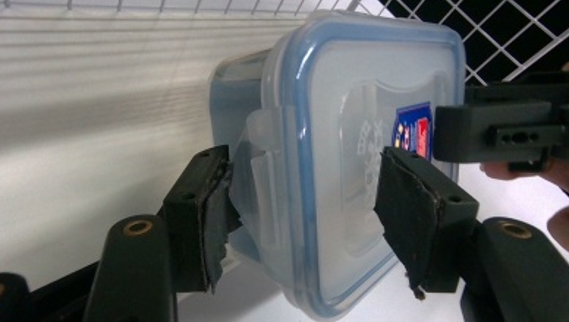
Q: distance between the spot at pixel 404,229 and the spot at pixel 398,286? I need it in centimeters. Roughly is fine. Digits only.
12
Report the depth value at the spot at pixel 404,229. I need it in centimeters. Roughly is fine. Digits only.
9
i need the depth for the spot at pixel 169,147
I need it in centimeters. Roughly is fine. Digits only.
15
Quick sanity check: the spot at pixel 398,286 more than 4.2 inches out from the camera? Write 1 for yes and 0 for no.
1
